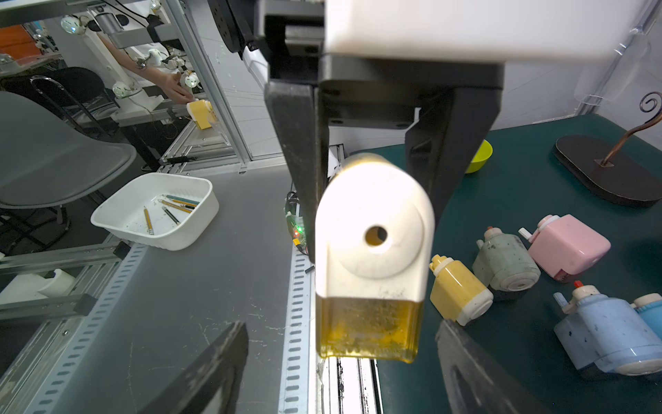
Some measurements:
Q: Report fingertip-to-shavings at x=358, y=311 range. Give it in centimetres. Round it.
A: 1cm
